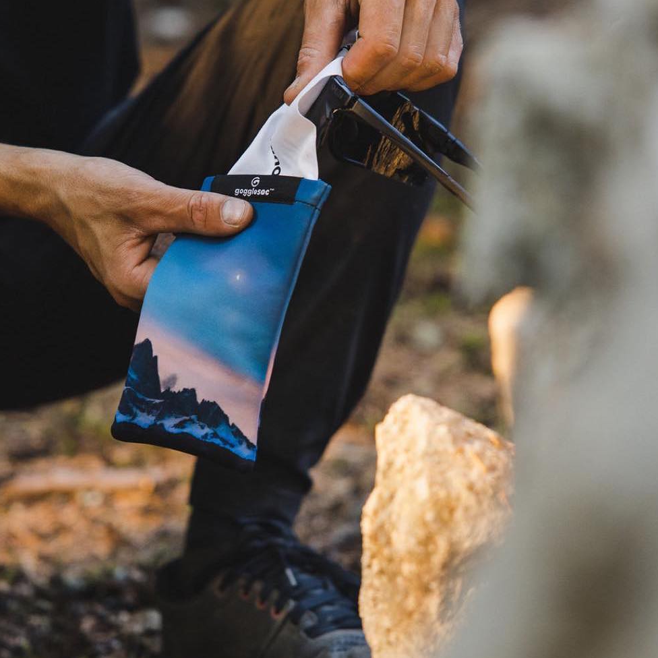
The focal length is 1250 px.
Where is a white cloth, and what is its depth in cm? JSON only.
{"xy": [289, 135], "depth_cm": 81.7}
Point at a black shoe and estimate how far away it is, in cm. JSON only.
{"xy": [263, 620], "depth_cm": 95.3}
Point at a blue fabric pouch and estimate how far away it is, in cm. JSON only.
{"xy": [218, 325], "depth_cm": 77.9}
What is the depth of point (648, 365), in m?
0.598
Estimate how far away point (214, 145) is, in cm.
101.5
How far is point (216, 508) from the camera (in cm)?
101.0
